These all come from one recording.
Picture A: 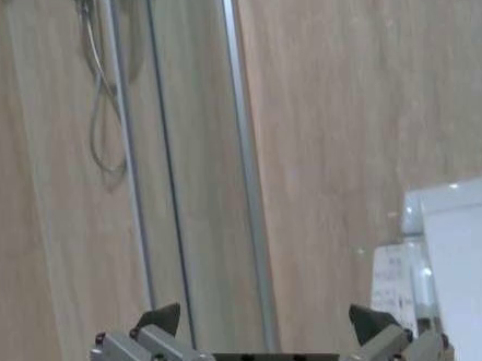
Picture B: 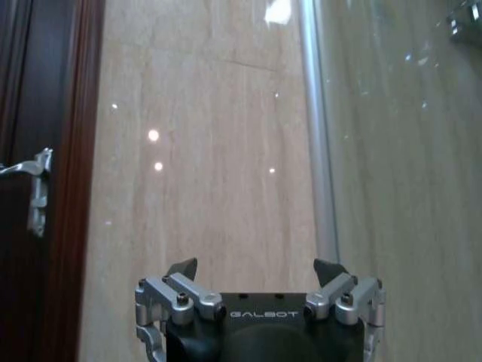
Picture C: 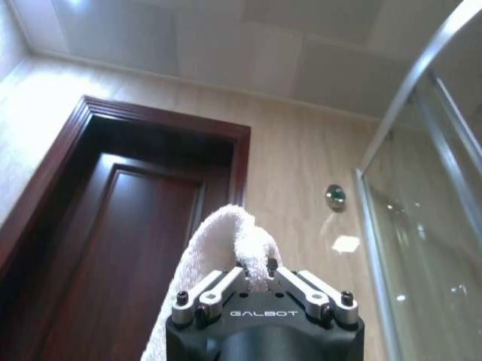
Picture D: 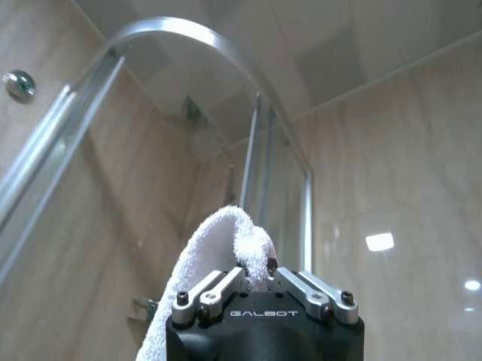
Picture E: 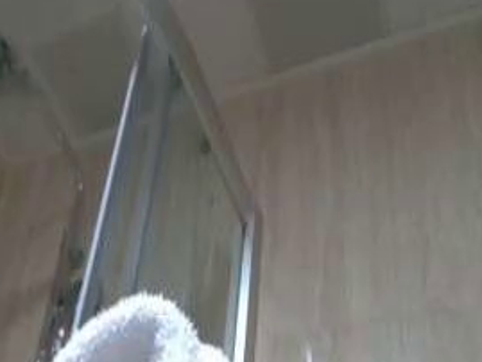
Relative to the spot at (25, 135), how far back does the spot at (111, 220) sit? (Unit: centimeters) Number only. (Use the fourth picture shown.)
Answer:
21.3
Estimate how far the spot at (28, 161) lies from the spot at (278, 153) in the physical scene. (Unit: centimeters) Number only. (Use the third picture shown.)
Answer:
104.1
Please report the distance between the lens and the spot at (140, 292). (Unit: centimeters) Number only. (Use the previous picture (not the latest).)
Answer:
127.4
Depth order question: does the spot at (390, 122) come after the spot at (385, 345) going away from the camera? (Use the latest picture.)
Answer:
Yes.
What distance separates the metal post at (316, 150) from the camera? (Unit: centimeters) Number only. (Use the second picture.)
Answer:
65.3
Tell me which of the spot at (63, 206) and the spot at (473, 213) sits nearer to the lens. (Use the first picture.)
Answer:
spot at (473, 213)
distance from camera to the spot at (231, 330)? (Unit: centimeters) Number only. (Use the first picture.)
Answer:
105.4
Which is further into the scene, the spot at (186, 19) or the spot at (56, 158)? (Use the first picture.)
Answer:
spot at (56, 158)
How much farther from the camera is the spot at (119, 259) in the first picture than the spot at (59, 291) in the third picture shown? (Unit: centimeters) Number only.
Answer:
32.8
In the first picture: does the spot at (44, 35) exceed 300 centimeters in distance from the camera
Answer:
No.
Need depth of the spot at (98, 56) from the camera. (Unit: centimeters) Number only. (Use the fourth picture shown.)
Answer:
98.4
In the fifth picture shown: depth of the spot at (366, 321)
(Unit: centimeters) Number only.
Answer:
109.0
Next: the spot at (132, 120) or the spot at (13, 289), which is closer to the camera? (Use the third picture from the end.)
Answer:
spot at (13, 289)
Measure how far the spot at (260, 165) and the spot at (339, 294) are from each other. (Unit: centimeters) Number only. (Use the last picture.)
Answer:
34.4
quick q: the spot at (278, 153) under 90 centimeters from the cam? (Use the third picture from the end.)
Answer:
No.
